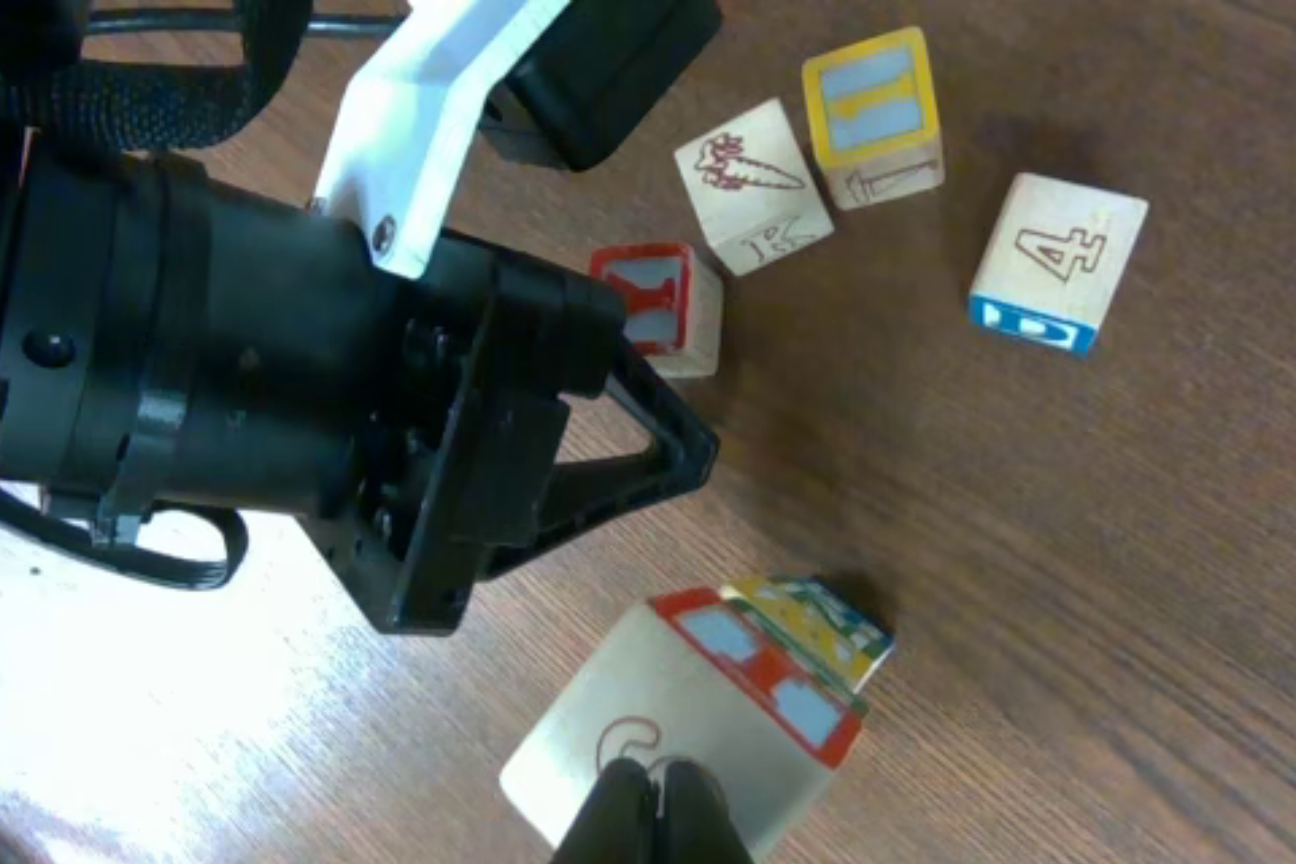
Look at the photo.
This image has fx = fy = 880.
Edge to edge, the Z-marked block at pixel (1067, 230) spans 2.8 centimetres.
